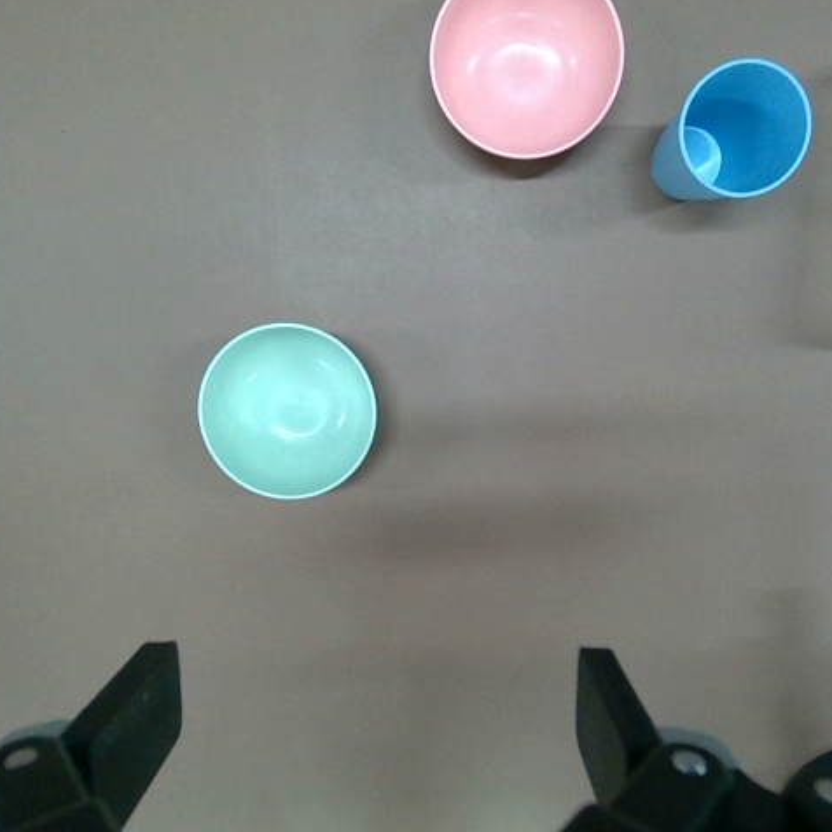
1. Shift the hand to face the green bowl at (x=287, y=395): how much over and up or down?
Correction is 10.2 cm to the left and 3.0 cm up.
2. What advance is still needed to bring the fingertips level with the green bowl?
Close to 40.2 cm.
